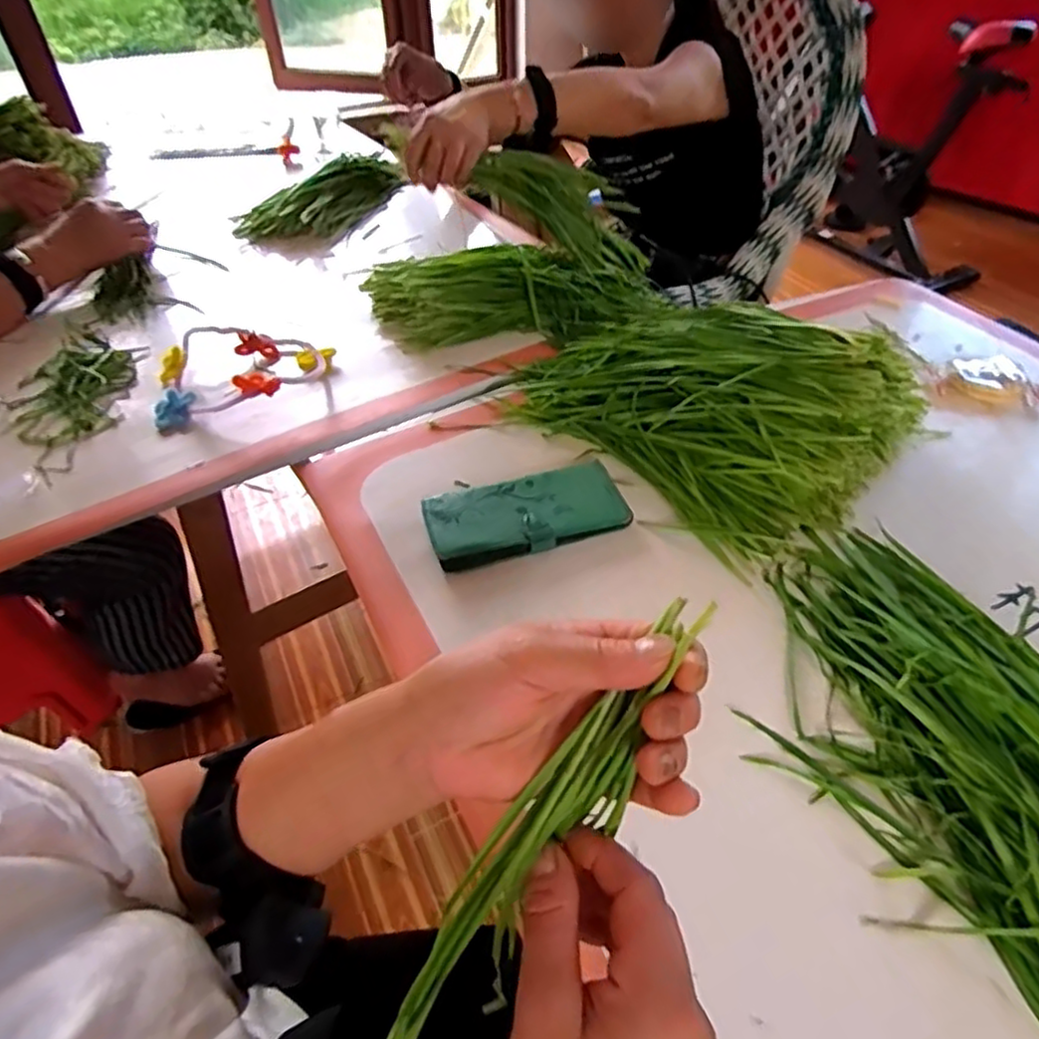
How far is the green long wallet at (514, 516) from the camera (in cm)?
56.3
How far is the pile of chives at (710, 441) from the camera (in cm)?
61.8
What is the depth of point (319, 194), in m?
0.991
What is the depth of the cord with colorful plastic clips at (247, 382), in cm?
70.8
